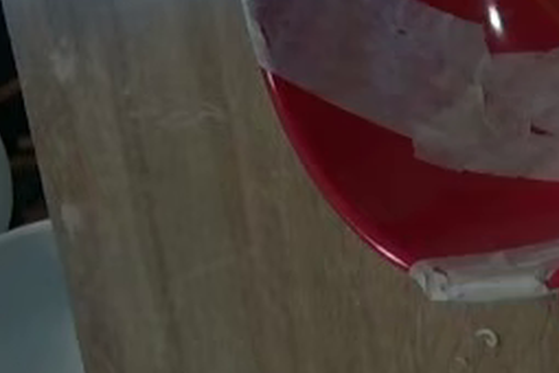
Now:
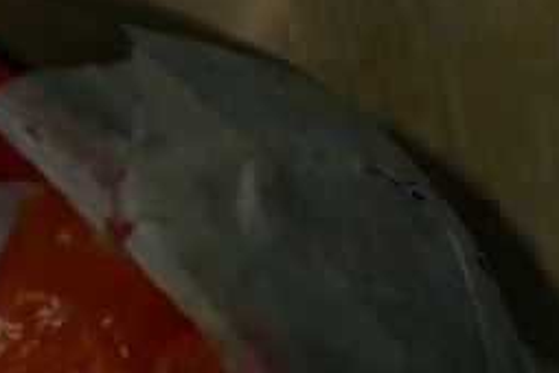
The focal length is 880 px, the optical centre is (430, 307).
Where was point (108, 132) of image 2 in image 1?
out of view
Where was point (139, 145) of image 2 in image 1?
out of view
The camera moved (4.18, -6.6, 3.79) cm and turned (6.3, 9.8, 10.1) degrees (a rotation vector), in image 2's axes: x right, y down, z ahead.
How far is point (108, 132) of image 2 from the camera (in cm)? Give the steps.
Match in image 1: out of view, so can't triangulate
Estimated depth ≈ 6.4 cm
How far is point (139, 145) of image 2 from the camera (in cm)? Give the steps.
Match in image 1: out of view, so can't triangulate
Estimated depth ≈ 6.4 cm
